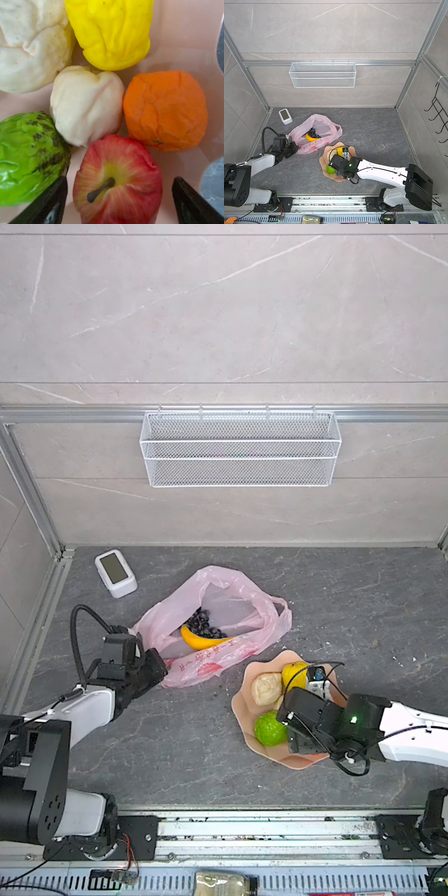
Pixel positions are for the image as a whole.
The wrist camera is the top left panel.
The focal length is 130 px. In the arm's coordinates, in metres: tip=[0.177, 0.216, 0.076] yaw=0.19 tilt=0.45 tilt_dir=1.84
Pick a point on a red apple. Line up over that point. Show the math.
Red apple: at (117, 173)
Spot straight below the gripper: (119, 182)
Error right in the picture ≈ -0.001 m
Error up in the picture ≈ 0.012 m
Picture right, in the arm's axes = (cos(yaw), sin(yaw)) = (cos(0.19), sin(0.19)) = (0.982, 0.189)
Picture up, in the arm's axes = (-sin(yaw), cos(yaw)) = (-0.189, 0.982)
Move = error right * picture right + error up * picture up = -0.001 * (0.982, 0.189) + 0.012 * (-0.189, 0.982) = (-0.003, 0.012) m
Target = tip + move = (0.177, 0.216) + (-0.003, 0.012) = (0.174, 0.228) m
Distance to move = sqrt((-0.003)^2 + 0.012^2) = 0.012 m
Lined up before moving (within 0.02 m)? 0.012 < 0.02, so yes
